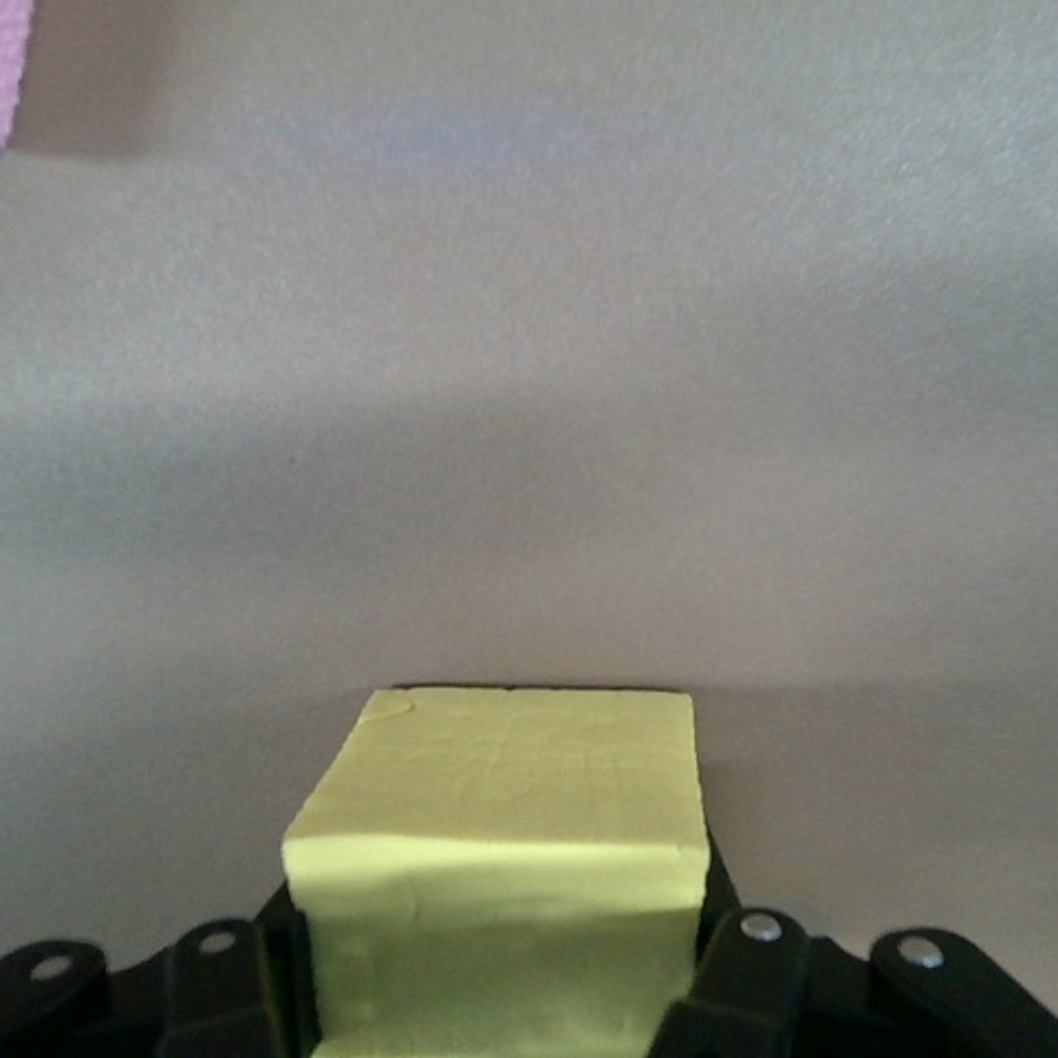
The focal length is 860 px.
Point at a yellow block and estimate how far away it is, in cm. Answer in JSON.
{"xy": [494, 858], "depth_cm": 11.3}
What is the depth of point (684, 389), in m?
0.158
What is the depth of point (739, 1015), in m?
0.089
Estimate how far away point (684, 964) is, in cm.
11.5
